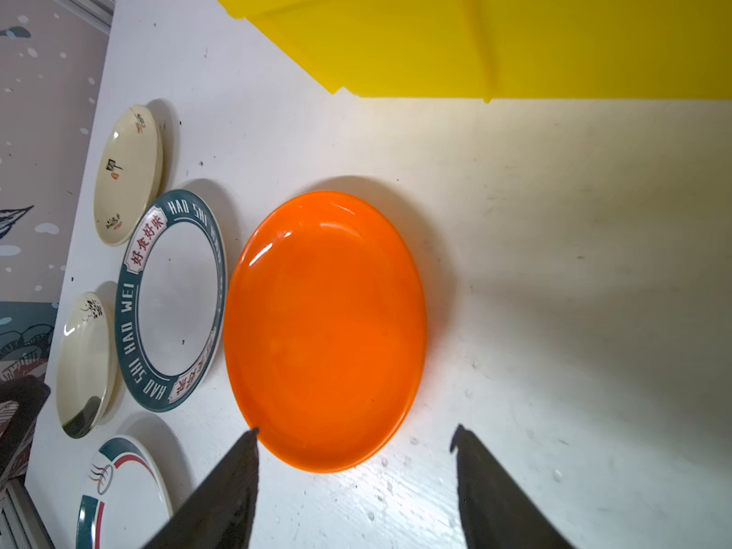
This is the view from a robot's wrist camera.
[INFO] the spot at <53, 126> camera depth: 47.0 cm
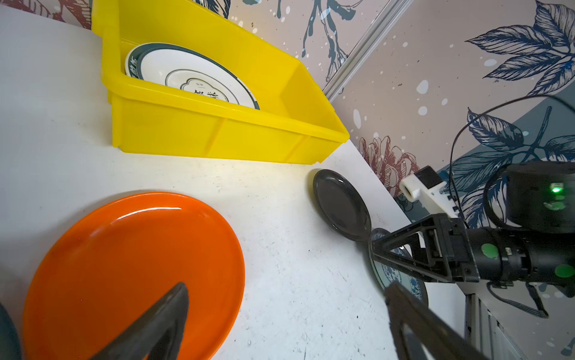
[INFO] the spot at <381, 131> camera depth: 66.6 cm
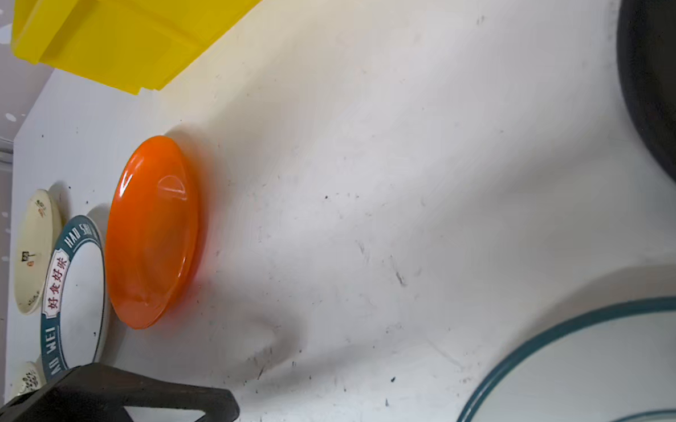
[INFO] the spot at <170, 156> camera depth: 34.7 cm
